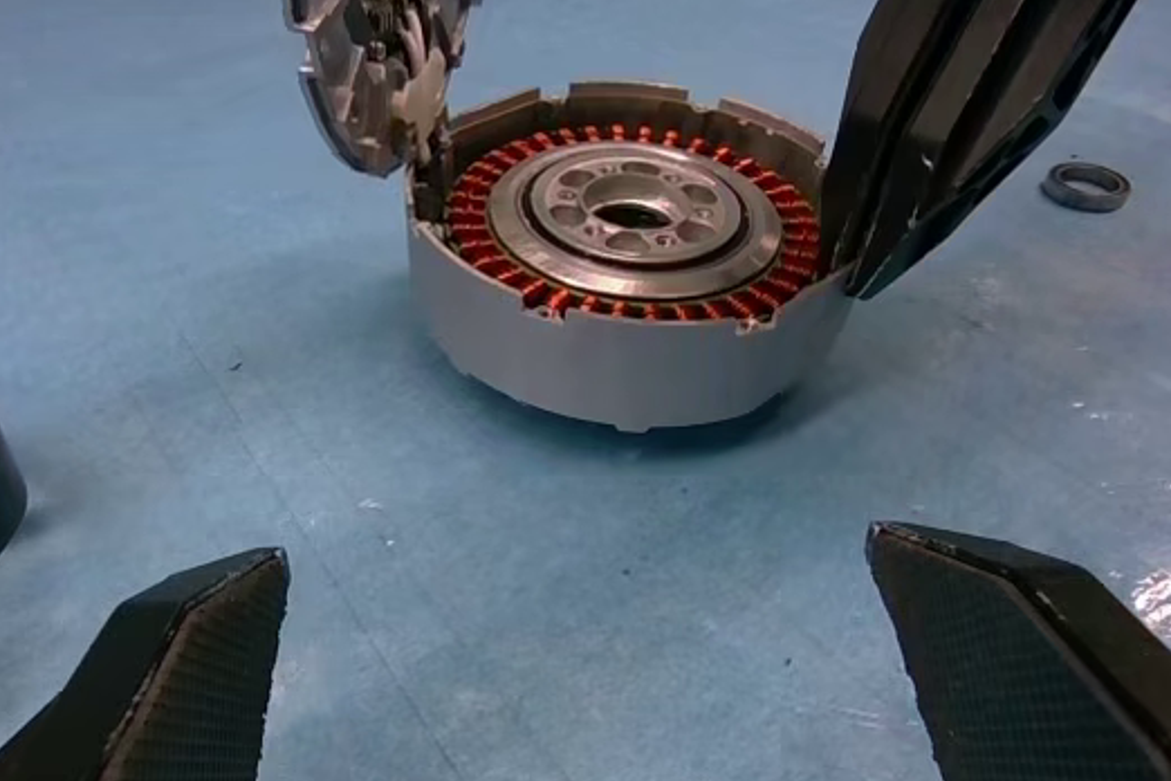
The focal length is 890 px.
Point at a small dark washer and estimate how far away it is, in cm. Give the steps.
Pixel: (1084, 185)
Endpoints: (1039, 187), (1129, 187)
Apparent size = 1129 - 1039 = 90 px
Real size ≈ 2.5 cm
Depth = focal length * real size / apparent size = 890 * 2.5 / 90 = 24.7 cm
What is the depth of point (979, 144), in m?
0.140
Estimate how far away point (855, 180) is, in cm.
15.9
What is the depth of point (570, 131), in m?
0.207
